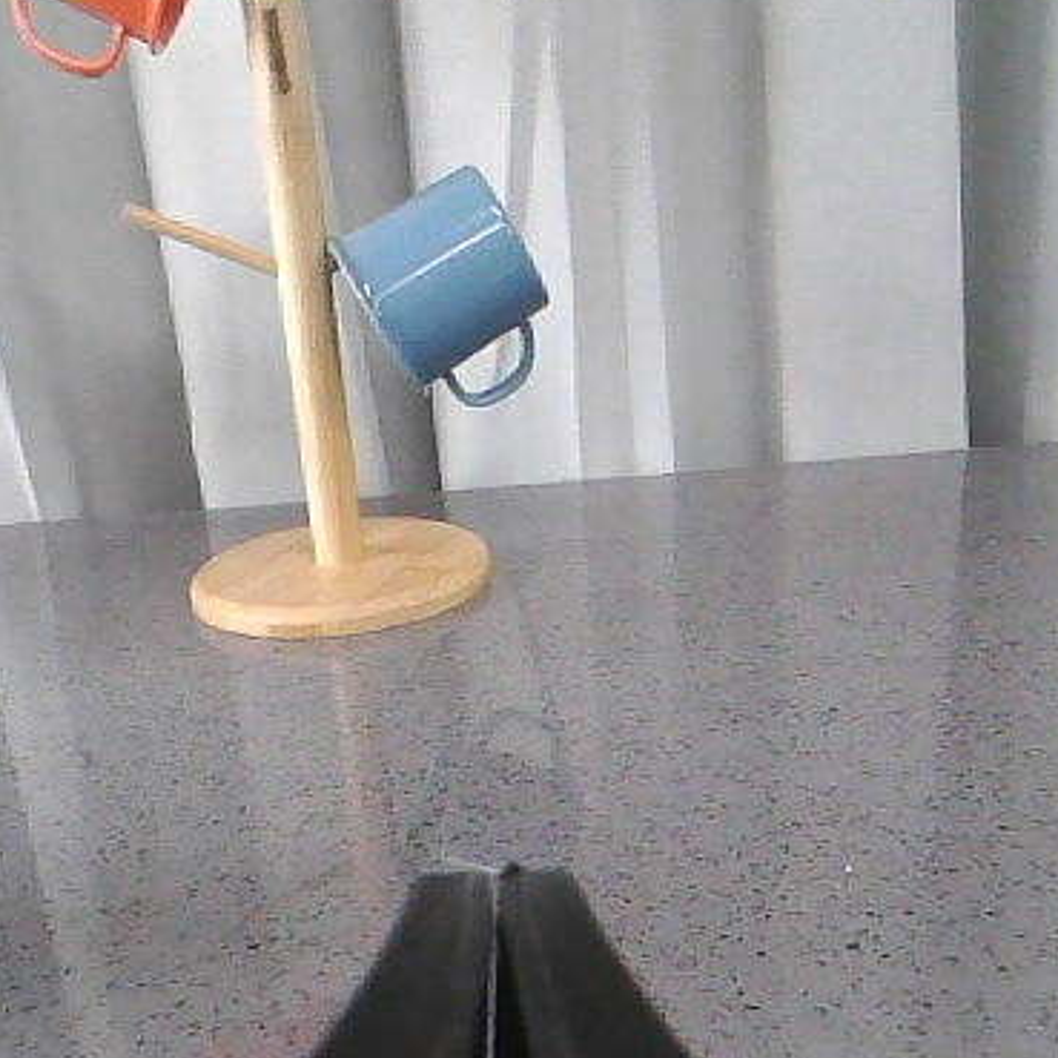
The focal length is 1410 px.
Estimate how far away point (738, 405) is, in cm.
77.9
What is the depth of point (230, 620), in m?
0.59
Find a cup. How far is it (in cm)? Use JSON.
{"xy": [442, 273], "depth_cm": 58.1}
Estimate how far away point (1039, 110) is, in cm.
71.4
